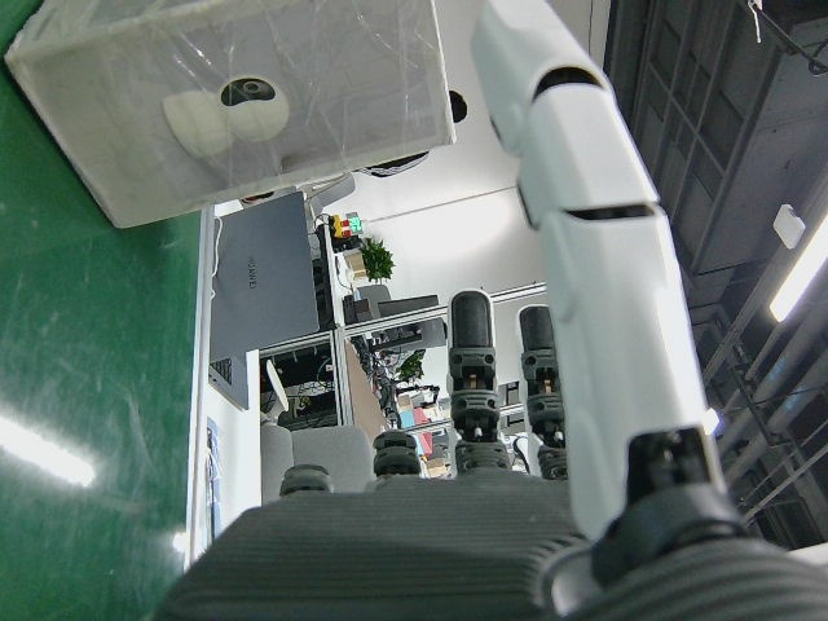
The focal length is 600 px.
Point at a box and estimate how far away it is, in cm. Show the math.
Position in the image: (183, 106)
Opposite edges: (39, 113), (449, 113)
Apparent span = 449 - 39 = 410 px
Actual span ≈ 16.9 cm
Depth = focal length · actual span / apparent span = 600 · 16.9 / 410 = 24.7 cm
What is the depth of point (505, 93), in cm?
13.1
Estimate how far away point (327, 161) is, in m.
0.280
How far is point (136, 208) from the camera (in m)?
0.276
